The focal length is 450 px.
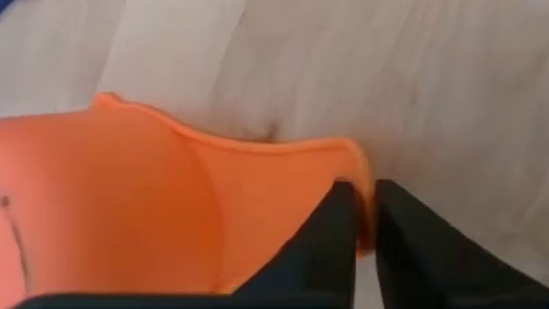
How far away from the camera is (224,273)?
128 mm

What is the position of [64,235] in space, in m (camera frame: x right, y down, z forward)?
(-0.043, 0.017, 0.098)

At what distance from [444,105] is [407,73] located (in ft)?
0.04

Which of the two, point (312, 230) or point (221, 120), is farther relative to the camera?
point (221, 120)

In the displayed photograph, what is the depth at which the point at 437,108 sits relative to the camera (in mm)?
104

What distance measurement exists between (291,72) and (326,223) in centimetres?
5.4

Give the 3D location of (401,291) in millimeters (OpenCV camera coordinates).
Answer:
(21, 22, 74)

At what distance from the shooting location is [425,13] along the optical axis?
102 millimetres

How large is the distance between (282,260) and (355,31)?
67 millimetres

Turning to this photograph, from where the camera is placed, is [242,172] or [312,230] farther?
[242,172]

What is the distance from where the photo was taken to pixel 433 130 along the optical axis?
0.343 ft

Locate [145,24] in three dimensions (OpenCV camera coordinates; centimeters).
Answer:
(-4.1, -4.2, 14.7)

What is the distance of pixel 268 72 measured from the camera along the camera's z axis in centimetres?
12.6

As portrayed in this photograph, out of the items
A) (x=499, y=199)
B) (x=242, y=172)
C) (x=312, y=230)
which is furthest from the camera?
(x=242, y=172)

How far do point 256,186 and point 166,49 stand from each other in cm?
5.5

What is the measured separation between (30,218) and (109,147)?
25mm

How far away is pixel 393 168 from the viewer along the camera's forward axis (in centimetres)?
11.1

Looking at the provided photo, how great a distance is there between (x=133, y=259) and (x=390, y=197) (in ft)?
0.19

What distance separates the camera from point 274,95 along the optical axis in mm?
125

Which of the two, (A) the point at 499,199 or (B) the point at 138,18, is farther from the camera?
(B) the point at 138,18

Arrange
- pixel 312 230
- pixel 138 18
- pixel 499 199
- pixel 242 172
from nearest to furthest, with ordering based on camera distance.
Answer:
pixel 312 230 → pixel 499 199 → pixel 242 172 → pixel 138 18

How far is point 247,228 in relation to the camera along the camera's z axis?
0.12 metres

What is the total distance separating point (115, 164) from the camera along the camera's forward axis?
11.3cm
